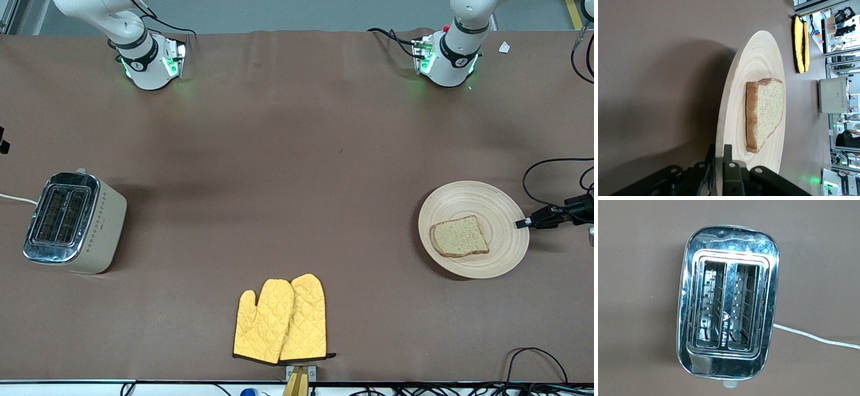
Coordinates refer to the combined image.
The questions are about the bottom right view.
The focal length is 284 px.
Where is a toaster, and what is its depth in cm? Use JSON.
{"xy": [726, 310], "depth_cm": 44.9}
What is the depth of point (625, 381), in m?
0.644
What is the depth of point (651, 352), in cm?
63.7
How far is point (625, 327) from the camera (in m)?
0.629
